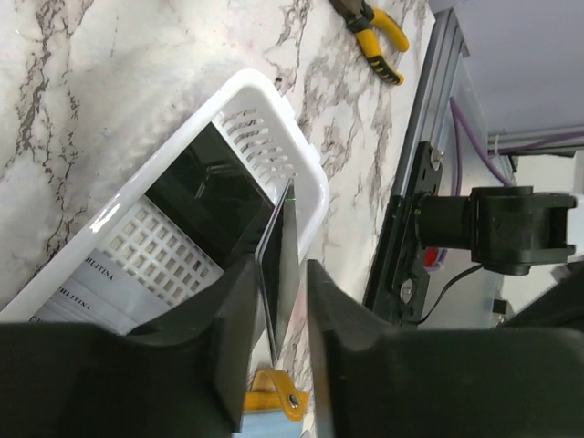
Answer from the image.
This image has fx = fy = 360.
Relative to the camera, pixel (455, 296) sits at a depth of 22.9 inches.
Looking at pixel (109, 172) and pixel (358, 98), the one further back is pixel (358, 98).
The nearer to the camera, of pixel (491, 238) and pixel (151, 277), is pixel (151, 277).
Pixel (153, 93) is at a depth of 7.5 inches.
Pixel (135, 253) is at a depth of 7.0 inches.
